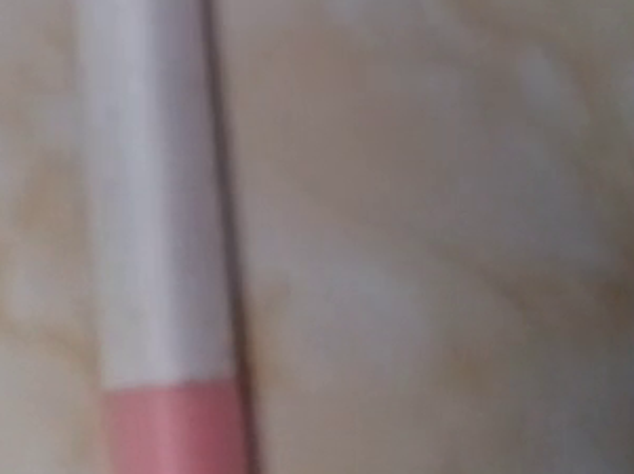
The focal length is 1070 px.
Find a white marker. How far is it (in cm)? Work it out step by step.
Pixel: (169, 336)
Edges: (86, 100), (210, 88)
Size in pixels = sqrt((210 - 86)^2 + (100 - 88)^2) = 125 px
True size: about 1.2 cm
Distance = focal length * true size / size in pixels = 1070 * 1.2 / 125 = 10.3 cm
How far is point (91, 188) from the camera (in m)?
0.10
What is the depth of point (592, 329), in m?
0.10
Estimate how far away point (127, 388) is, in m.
0.09
